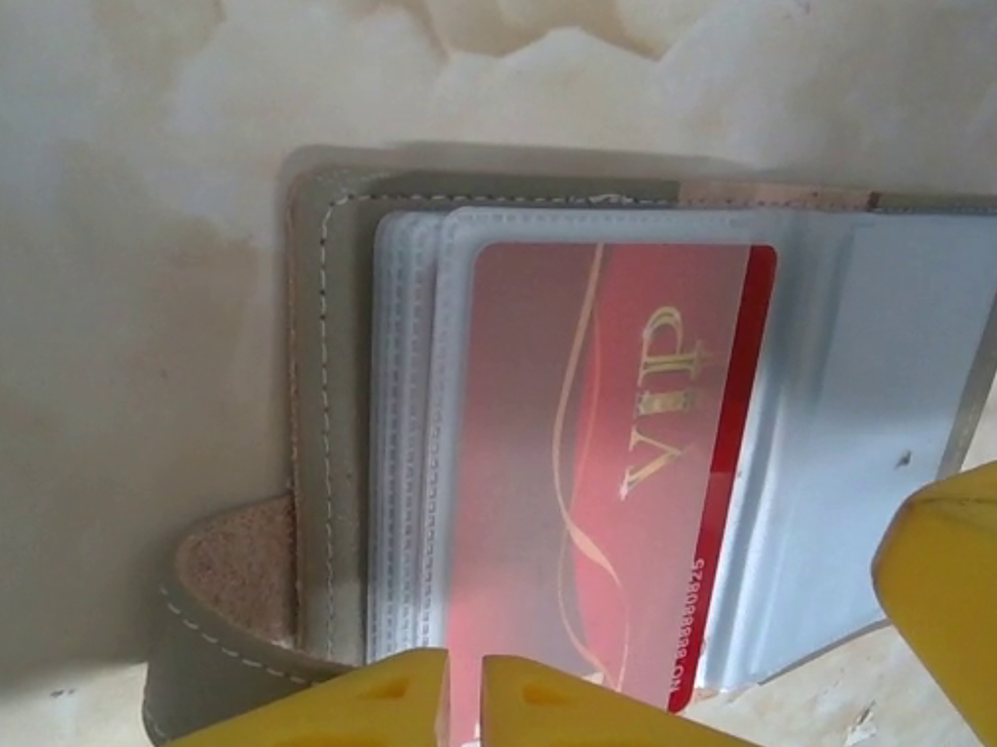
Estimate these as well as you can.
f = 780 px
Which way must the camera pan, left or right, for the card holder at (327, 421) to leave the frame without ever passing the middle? Right.
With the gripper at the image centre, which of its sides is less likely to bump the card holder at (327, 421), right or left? Right.
